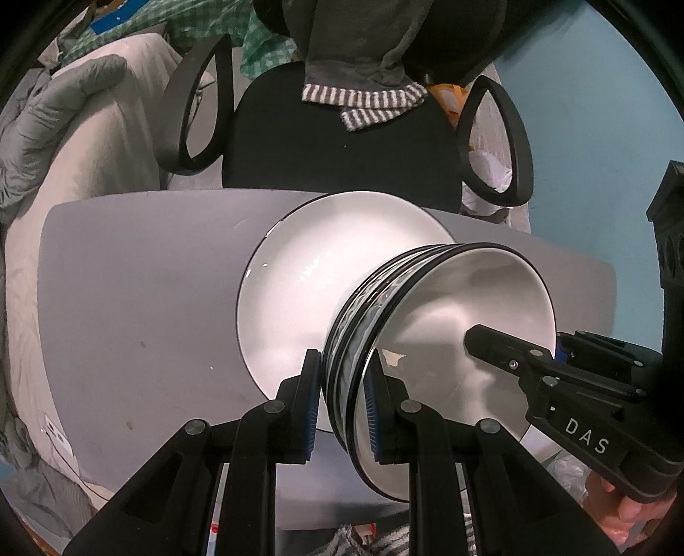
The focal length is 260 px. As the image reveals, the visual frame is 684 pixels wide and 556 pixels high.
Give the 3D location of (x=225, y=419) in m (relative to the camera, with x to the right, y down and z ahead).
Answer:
(-0.104, 0.121, 0.200)

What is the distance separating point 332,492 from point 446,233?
0.283 meters

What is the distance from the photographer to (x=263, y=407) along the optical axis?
3.04 inches

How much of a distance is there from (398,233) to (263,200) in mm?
111

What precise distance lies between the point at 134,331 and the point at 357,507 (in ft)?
1.010

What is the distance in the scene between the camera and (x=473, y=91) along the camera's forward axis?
1.260 ft

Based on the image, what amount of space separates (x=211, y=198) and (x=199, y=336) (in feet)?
0.382

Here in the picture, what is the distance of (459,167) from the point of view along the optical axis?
18.70 inches

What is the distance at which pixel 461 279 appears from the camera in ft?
0.390

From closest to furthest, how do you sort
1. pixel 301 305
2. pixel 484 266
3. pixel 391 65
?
pixel 484 266
pixel 301 305
pixel 391 65

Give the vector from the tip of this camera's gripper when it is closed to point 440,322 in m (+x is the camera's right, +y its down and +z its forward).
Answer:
(0.055, -0.016, 0.005)

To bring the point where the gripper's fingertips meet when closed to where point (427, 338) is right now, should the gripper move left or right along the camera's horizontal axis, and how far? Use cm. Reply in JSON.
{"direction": "right", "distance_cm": 4.9}

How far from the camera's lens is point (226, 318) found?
0.199m

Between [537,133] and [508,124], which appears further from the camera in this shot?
[537,133]

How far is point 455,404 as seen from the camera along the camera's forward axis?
0.134 metres

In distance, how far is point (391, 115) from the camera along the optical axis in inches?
17.05

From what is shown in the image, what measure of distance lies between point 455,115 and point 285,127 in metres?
0.545

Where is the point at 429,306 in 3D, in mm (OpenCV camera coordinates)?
(47, 10, 133)

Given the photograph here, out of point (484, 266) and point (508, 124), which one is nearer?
point (484, 266)

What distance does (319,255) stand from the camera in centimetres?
18.0

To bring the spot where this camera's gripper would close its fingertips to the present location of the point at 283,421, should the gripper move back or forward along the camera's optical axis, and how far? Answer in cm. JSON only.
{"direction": "back", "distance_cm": 5.6}

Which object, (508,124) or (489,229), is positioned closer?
(489,229)

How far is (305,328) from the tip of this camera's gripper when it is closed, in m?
0.061

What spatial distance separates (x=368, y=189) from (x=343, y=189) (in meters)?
0.046

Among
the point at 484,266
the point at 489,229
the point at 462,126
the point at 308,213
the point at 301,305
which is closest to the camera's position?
the point at 484,266

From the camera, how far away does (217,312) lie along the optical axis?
0.197 meters

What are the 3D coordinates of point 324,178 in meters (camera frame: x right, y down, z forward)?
(-0.027, -0.193, 0.437)
